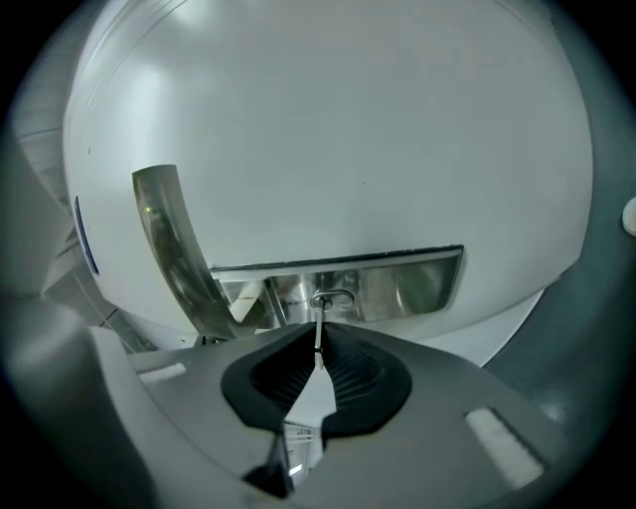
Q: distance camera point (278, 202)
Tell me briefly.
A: Approximately 21 centimetres.
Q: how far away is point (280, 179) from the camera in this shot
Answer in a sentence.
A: The depth is 20 centimetres.
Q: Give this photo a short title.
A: Gripper Facing a White Panel
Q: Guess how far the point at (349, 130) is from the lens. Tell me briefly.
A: Looks like 17 centimetres.
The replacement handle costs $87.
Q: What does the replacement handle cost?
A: The replacement handle costs $87.
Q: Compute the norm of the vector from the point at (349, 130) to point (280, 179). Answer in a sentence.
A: It comes to 12 centimetres.
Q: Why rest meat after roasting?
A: So it keeps its juices.
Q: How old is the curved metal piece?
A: Can't tell from the photo.
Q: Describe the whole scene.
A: A fisheye view shows a large, smooth white surface with a curved shiny metal piece and a reflective metal panel along its lower part. In front is a grey gripper mount with a black ribbed piece in the middle. The corners of the picture are dark.
